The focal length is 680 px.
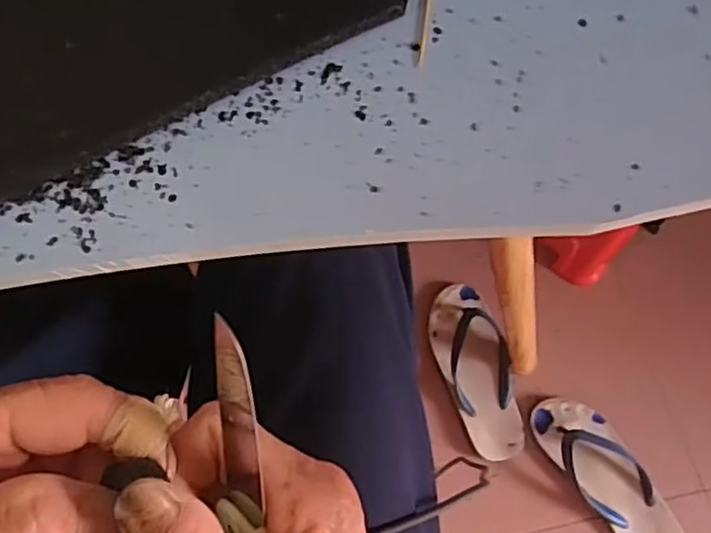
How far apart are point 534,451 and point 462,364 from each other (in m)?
0.148

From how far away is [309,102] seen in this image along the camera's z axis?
0.289 metres

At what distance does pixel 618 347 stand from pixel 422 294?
315 millimetres

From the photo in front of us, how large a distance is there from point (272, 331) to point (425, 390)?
58.7 centimetres

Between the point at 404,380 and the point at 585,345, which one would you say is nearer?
the point at 404,380

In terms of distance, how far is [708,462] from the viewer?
96.6 centimetres

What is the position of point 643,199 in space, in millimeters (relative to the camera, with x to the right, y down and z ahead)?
(115, -27, 278)

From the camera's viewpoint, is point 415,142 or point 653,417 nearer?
point 415,142

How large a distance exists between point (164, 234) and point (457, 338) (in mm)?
728

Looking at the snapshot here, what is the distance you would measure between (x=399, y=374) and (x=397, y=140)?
0.529 feet

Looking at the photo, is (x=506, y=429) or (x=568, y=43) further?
(x=506, y=429)

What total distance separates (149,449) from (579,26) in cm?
24.8

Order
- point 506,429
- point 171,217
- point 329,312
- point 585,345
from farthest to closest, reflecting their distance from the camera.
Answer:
point 585,345
point 506,429
point 329,312
point 171,217

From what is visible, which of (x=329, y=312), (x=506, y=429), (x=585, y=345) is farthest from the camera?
(x=585, y=345)

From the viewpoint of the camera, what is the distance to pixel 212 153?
282mm

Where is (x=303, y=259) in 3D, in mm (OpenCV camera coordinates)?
(-30, -4, 395)

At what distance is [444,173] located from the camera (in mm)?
279

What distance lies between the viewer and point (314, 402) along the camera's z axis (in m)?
0.382

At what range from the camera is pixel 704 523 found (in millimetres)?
928

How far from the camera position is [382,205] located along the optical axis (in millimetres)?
276

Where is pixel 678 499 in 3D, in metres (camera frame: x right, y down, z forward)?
(0.434, 0.313, 0.951)

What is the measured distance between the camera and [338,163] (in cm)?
28.2

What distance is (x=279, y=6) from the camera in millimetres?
291
